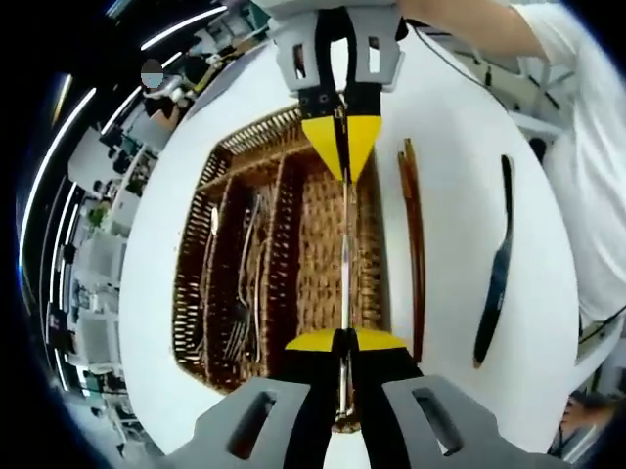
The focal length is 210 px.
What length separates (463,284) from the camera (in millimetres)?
149

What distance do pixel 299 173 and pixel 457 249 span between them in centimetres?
18.2

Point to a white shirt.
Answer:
[598, 177]

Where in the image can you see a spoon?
[214,221]

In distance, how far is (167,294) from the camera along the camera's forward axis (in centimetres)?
28.3

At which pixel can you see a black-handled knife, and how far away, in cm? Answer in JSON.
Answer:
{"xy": [495, 273], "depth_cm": 14.0}

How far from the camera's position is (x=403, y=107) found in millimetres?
233

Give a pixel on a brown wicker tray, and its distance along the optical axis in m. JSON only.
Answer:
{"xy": [220, 162], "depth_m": 0.291}

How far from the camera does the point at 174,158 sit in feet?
1.655

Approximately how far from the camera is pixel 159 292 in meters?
0.297

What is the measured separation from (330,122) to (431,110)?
19.8 cm

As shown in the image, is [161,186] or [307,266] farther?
[161,186]

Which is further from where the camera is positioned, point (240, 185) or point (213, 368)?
point (240, 185)

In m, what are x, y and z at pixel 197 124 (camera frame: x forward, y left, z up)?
(0.541, 0.497, 0.422)

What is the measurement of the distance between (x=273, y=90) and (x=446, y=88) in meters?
0.384

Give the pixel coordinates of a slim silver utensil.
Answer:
(344,265)

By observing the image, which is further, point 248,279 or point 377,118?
point 248,279

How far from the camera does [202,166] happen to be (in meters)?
0.372

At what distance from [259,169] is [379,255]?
0.165m

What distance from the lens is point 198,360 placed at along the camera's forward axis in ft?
0.656

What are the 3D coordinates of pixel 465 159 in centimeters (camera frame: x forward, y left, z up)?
(18.2, -14.4, 8.9)

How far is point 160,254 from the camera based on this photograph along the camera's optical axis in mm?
334
